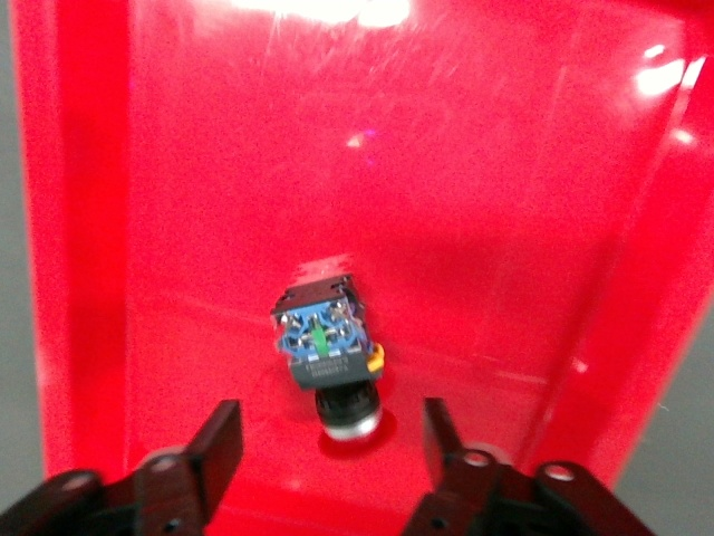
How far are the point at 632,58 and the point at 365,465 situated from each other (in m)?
0.224

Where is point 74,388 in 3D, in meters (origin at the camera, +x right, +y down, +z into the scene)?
(-0.136, 0.055, 0.204)

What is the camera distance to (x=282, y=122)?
0.583 ft

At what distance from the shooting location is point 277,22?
0.166 metres

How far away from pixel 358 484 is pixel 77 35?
244 millimetres

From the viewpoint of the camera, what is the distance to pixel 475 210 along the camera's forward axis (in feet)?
0.608

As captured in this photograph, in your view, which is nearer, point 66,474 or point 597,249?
point 66,474

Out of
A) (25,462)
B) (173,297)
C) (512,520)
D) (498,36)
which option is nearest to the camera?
(512,520)

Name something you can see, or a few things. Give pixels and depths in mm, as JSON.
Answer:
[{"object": "dark blue-bodied button", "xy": [326, 348], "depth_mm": 176}, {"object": "red tray", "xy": [201, 168], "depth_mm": 186}]

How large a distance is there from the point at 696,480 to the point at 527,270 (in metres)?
0.156

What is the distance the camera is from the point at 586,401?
0.649 feet

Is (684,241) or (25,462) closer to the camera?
(684,241)

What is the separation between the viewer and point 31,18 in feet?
0.493

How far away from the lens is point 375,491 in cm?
24.1

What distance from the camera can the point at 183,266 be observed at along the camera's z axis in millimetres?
201

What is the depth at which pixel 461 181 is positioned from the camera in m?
0.182

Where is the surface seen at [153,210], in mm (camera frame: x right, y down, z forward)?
(-93, -28, 193)

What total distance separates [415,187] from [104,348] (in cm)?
16.7
